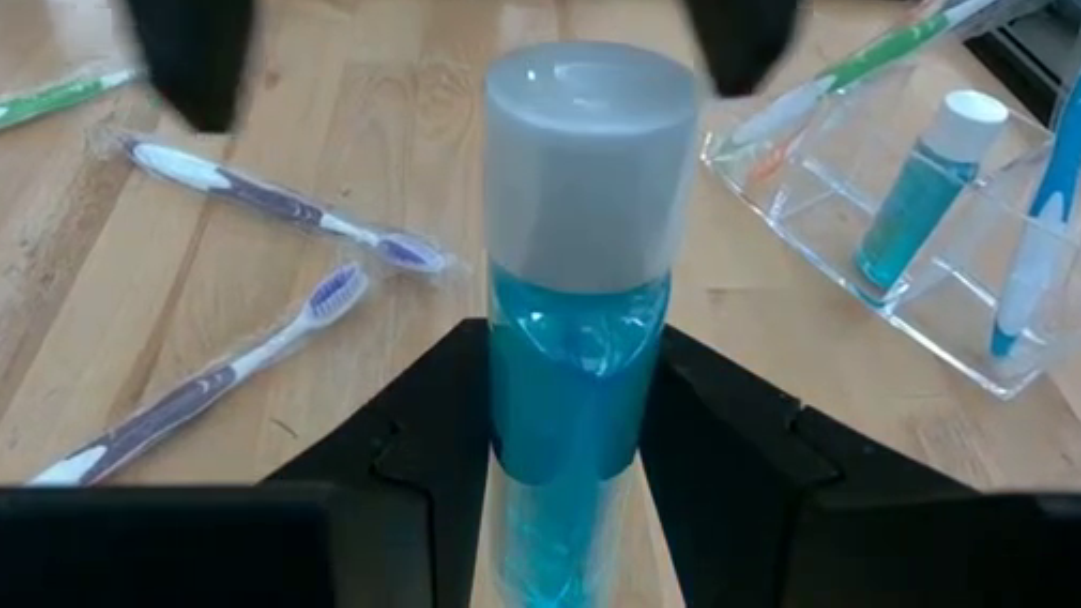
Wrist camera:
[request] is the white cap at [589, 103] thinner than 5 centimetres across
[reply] Yep
